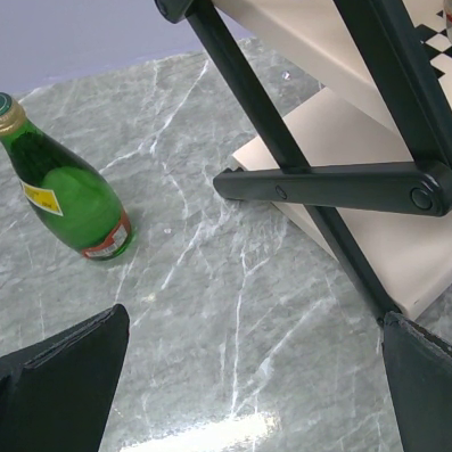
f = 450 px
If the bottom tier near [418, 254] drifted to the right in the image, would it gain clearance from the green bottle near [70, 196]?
yes
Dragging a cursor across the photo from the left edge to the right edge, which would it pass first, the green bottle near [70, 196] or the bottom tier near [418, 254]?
the green bottle
